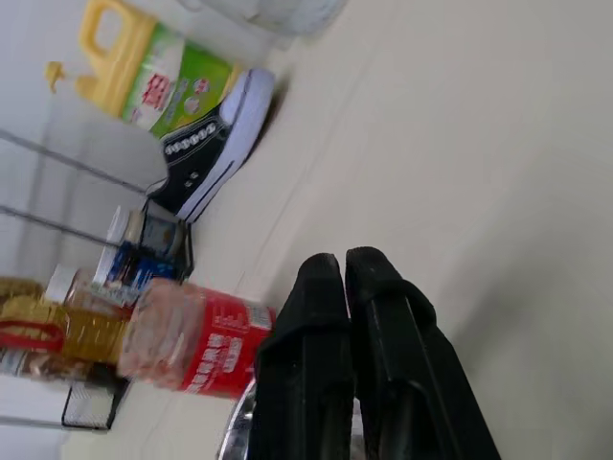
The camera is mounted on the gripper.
From the viewpoint of this photo, the spot at pixel 497,283 is 12.6 cm away.
From the viewpoint of this photo, the spot at pixel 148,435 is 39.7 cm away.
From the viewpoint of this photo, the spot at pixel 276,290 is 26.6 cm away.
From the viewpoint of this photo, the spot at pixel 56,110 is 57.7 cm away.
From the viewpoint of this photo, the spot at pixel 238,63 is 53.4 cm away.
From the viewpoint of this photo, the spot at pixel 417,15 is 24.6 cm away.
The depth of the spot at pixel 491,207 is 14.0 cm.
